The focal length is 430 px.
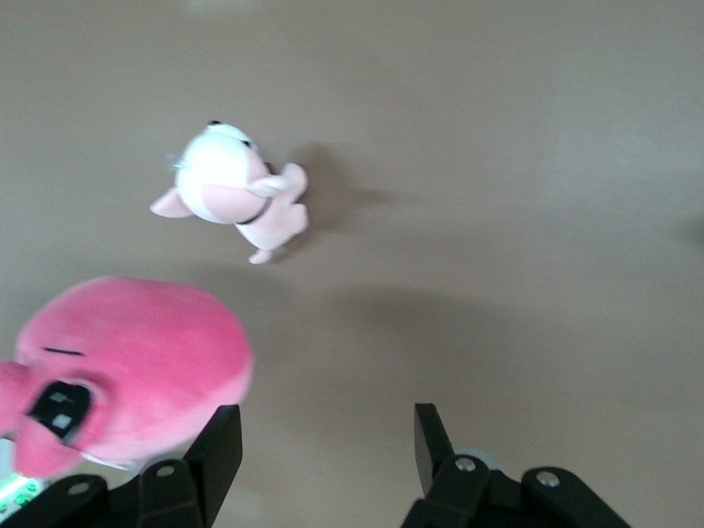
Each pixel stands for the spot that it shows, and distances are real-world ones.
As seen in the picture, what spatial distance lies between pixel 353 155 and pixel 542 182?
239mm

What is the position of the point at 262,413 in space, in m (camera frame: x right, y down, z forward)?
(-0.150, 0.240, 0.692)

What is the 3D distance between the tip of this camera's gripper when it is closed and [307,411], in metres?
0.530

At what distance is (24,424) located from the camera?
0.751ft

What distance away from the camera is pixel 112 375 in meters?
0.266

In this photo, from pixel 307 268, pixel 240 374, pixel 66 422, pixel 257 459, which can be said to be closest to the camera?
pixel 66 422

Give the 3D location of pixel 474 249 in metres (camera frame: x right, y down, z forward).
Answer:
(0.151, -0.021, 0.536)

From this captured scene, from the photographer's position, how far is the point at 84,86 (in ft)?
2.330

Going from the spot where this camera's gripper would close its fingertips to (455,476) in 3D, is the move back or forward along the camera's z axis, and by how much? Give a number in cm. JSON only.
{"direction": "back", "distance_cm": 5.8}

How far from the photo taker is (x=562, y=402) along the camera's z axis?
53.0 cm

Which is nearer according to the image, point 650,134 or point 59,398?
point 59,398

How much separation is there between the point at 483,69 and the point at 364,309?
339mm

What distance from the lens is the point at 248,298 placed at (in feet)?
2.182

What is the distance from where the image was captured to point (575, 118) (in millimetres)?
475

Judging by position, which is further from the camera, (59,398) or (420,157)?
(420,157)

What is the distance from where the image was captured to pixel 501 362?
54.8 centimetres

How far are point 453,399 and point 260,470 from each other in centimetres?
36.1

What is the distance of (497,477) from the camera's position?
5.15 inches

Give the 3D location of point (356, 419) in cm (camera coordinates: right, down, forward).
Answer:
(0.3, 23.0, 63.5)

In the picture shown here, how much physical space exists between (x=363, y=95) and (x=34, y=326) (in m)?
0.439

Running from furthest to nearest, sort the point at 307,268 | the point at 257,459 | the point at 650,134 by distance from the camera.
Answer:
the point at 257,459 → the point at 307,268 → the point at 650,134

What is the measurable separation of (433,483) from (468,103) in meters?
0.490

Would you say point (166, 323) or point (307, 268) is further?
point (307, 268)

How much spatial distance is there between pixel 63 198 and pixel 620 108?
2.882ft

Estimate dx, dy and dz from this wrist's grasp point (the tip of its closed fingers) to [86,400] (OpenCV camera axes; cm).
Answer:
(-14.5, 1.9, 8.1)

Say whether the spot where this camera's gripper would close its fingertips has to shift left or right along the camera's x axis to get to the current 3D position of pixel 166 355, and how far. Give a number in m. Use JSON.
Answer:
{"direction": "left", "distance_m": 0.117}

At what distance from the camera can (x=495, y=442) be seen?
568 mm
